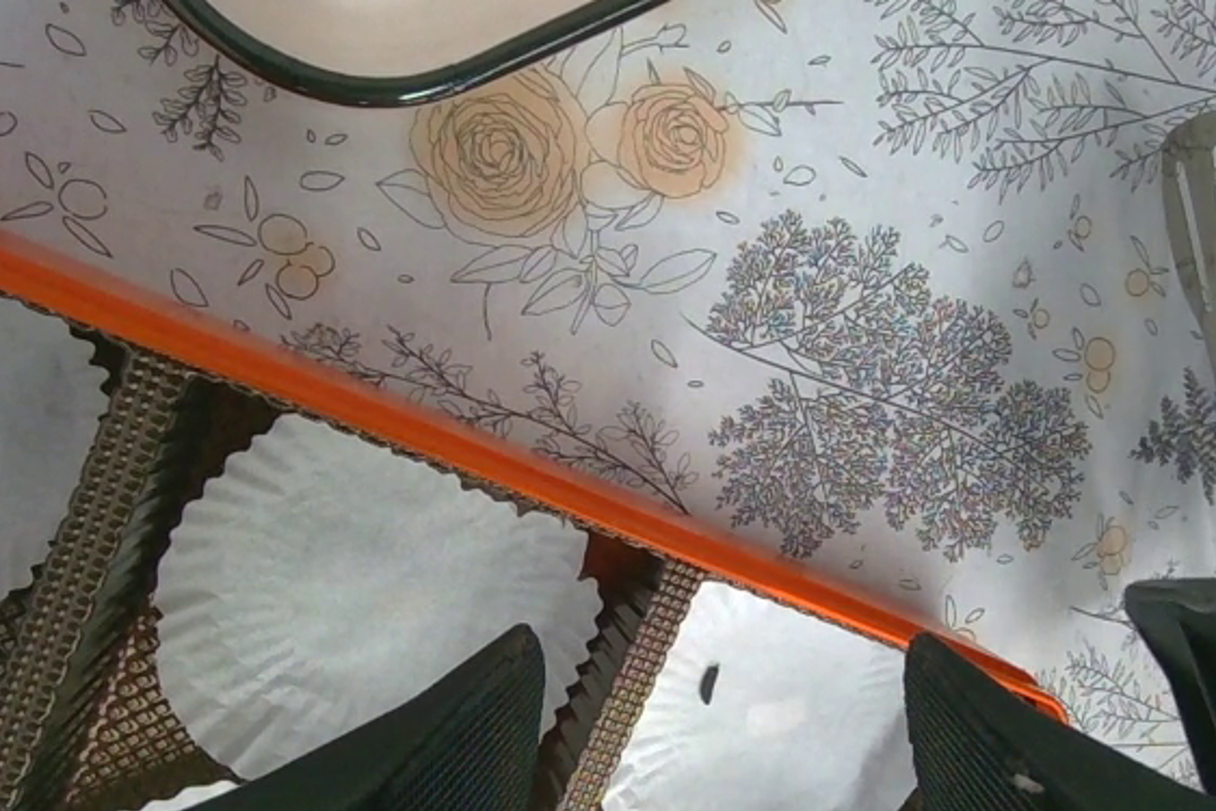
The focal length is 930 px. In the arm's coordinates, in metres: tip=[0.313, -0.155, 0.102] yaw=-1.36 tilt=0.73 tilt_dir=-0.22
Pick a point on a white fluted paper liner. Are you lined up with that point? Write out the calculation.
White fluted paper liner: pixel (360, 585)
Spot straight below the gripper: (616, 541)
Offset right in the image ≈ -0.057 m
Offset up in the image ≈ -0.008 m
Image right, in the arm's axes = (cos(yaw), sin(yaw)) = (cos(-1.36), sin(-1.36)) = (0.209, -0.978)
Image up, in the arm's axes = (-sin(yaw), cos(yaw)) = (0.978, 0.209)
Move = offset right · image right + offset up · image up = -0.057 · (0.209, -0.978) + (-0.008) · (0.978, 0.209) = (-0.020, 0.054) m
Target = tip + move = (0.313, -0.155) + (-0.020, 0.054) = (0.293, -0.101) m
Distance to move = √((-0.020)² + 0.054²) = 0.058 m
Lined up (within 0.02 m)? 0.058 ≥ 0.02, so no
